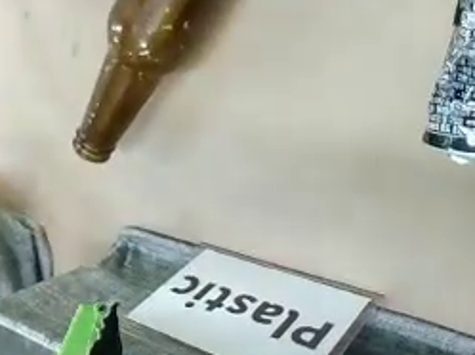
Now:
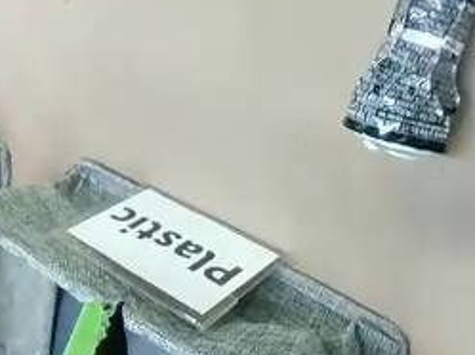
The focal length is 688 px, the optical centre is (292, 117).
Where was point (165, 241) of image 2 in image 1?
[238, 308]
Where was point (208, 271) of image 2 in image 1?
[296, 335]
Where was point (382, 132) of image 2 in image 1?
[474, 143]
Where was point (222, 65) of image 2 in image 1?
[264, 97]
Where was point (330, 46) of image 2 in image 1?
[385, 53]
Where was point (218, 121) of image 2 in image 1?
[272, 160]
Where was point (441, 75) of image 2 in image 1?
out of view
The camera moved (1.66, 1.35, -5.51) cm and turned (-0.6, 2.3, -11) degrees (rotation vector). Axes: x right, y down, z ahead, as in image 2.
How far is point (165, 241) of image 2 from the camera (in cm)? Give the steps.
In image 1: (238, 308)
Lens distortion: too large to triangulate
Depth by eye ≈ 40.7 cm
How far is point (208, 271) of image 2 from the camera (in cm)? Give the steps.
In image 1: (296, 335)
Lens distortion: too large to triangulate
Depth by eye ≈ 38.7 cm
